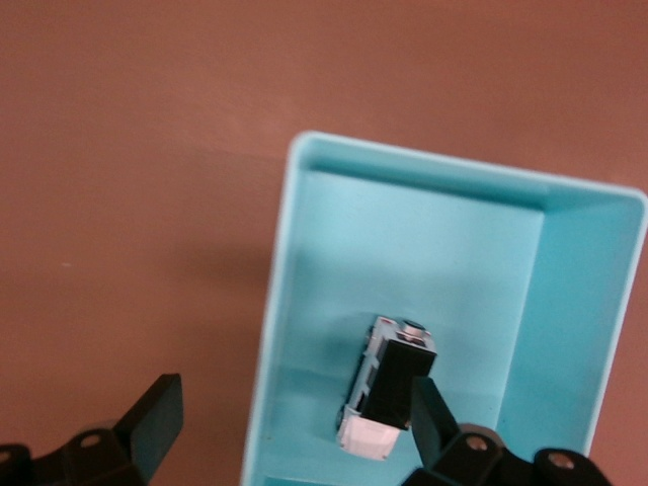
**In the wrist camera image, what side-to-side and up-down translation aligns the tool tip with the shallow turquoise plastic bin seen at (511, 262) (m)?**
right: 0.185 m, up: 0.020 m

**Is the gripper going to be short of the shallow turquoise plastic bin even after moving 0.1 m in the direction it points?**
yes

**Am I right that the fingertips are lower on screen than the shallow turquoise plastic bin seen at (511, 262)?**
yes

